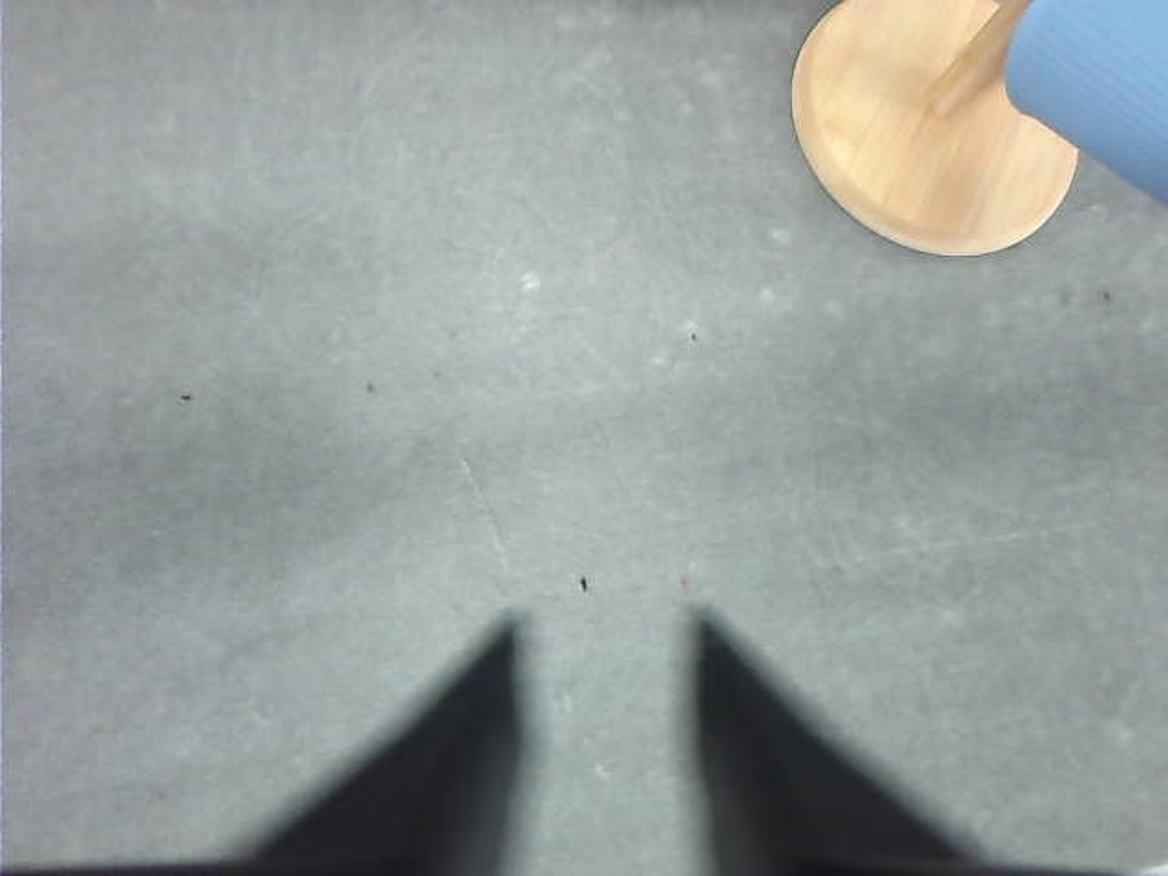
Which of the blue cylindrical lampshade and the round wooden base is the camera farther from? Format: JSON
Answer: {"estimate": "round wooden base"}
